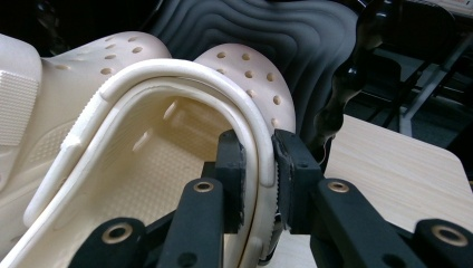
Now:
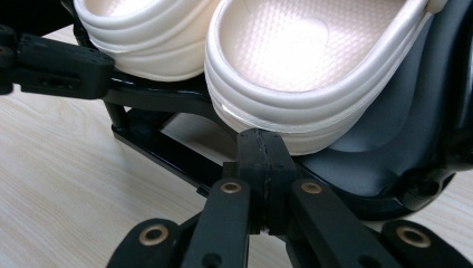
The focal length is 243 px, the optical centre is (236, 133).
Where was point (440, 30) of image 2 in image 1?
[315, 100]
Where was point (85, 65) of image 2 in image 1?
moved
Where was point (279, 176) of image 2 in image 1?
on the gripper
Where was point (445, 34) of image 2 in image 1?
[318, 103]
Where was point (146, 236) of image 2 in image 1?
on the gripper
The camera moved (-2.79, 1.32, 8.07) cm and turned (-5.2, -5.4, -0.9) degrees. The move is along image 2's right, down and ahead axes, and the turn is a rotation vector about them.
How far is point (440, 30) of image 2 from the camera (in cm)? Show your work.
Match in image 1: (315, 100)
Lens distortion: small
Without the rotation = (315, 100) rotated by (5.2, 5.4, 0.9) degrees = (344, 77)
Disparity in x = 344 - 440 = -96 px
Pixels from centre = 344 - 236 = 108 px
Depth = (focal length × move right - pixels from centre × move ahead) / disparity = (243 × (-2.79) - 108 × 8.07) / (-96) = (-677.97 - 871.56) / (-96) = -1549.53 / (-96) = 16.1 cm
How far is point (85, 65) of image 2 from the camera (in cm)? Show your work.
Match in image 1: it moved, so can't triangulate
Depth ≈ 12.3 cm
